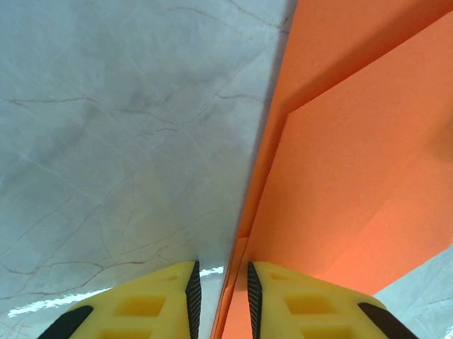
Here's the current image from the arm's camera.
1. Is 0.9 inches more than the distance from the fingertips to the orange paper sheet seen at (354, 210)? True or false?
false
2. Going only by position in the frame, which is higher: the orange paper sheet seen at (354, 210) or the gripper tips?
the orange paper sheet seen at (354, 210)
